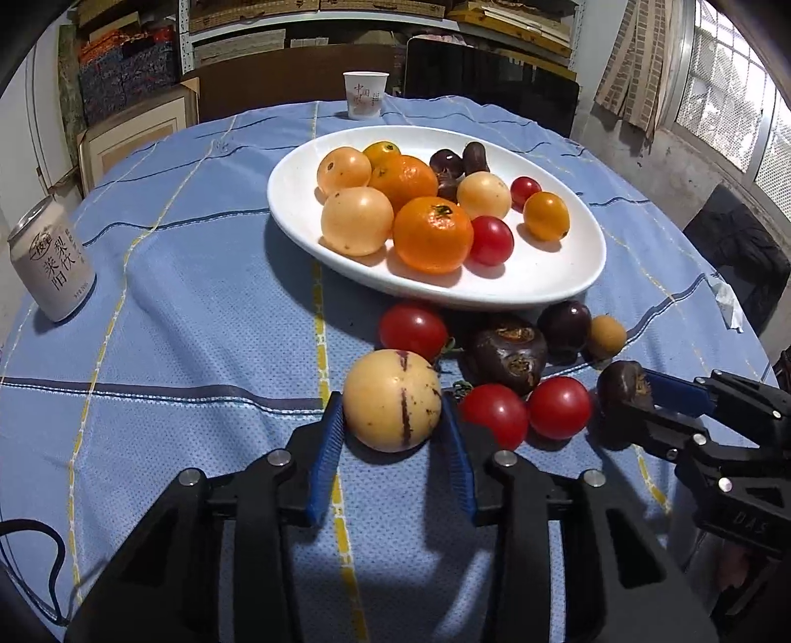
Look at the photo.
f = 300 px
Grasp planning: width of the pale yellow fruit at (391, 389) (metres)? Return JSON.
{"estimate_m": 0.036}
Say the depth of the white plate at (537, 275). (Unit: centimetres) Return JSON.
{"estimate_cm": 18.4}
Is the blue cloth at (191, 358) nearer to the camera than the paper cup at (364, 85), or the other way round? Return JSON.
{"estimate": "blue cloth"}
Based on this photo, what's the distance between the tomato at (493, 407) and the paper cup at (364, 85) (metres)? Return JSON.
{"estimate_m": 0.480}
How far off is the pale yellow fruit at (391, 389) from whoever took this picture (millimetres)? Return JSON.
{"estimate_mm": 103}
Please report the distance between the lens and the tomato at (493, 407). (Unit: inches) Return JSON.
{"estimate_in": 4.3}
